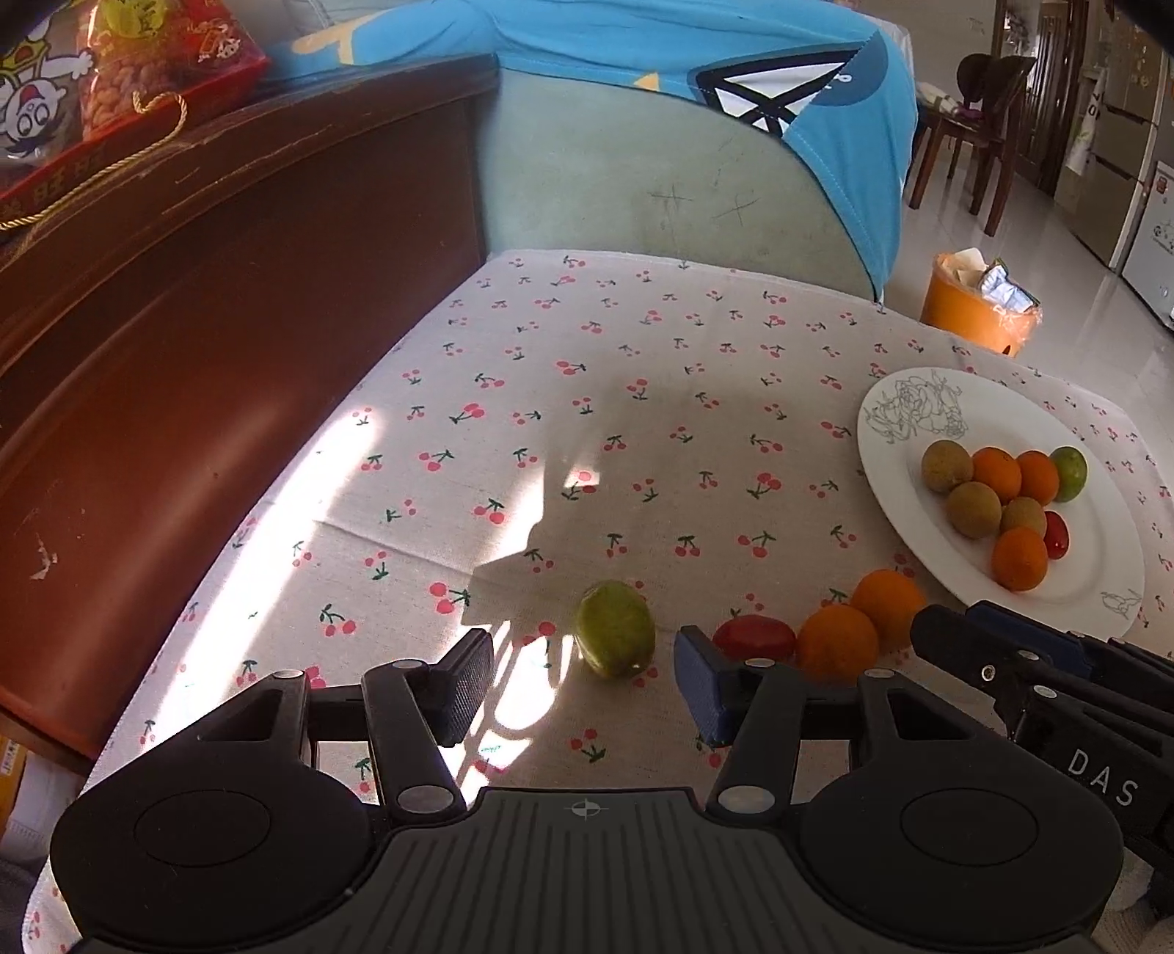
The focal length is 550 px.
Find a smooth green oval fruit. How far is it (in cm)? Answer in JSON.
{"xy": [613, 621], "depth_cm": 18.5}
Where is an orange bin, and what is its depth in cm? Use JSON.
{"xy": [952, 306], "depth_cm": 65.2}
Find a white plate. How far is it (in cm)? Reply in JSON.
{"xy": [1000, 415], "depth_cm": 28.3}
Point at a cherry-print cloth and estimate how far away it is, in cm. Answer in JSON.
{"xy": [585, 419], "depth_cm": 28.2}
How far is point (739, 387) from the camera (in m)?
0.304
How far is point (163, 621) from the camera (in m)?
0.194
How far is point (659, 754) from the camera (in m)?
0.176
